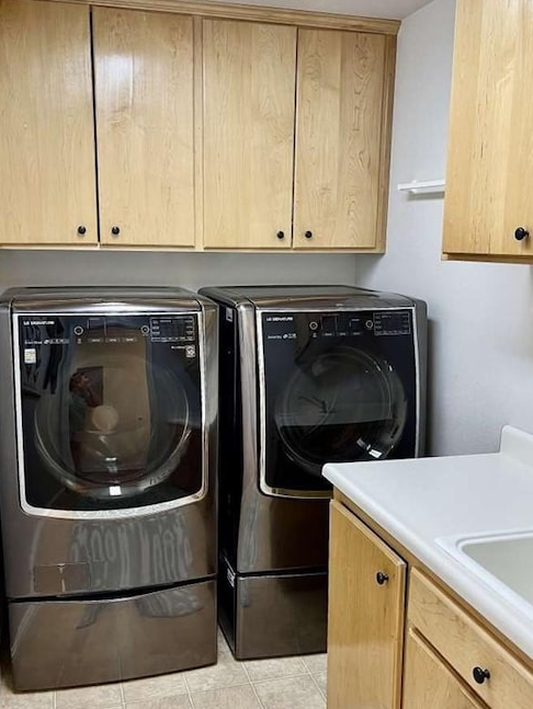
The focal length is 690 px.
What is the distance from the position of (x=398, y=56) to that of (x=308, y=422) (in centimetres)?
155

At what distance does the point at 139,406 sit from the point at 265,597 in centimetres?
88

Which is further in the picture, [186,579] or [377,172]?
[377,172]

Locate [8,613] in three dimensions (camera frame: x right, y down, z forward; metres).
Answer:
(-0.89, 0.89, 2.33)

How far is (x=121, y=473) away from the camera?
7.77 feet

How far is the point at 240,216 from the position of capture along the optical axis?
281 cm

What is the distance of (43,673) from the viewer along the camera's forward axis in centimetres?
239

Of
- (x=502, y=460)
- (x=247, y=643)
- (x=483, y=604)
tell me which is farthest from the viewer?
(x=247, y=643)

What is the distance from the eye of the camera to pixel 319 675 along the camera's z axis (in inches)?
100

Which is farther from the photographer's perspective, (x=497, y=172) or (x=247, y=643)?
(x=247, y=643)

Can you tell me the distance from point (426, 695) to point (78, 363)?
142cm

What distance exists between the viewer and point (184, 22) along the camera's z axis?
262 centimetres

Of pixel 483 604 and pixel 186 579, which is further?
pixel 186 579

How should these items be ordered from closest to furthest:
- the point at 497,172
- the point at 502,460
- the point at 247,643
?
1. the point at 497,172
2. the point at 502,460
3. the point at 247,643

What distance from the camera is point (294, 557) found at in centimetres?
256

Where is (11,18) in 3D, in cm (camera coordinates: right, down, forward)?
(-90, -118, 244)

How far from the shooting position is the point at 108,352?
230 centimetres

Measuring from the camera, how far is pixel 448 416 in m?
2.63

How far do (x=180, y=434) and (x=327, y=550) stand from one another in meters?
0.74

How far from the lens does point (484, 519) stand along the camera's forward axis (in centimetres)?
167

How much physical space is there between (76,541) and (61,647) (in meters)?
0.40

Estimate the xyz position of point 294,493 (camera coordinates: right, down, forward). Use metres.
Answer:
(0.10, 0.51, 2.51)

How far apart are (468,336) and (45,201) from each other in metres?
1.63
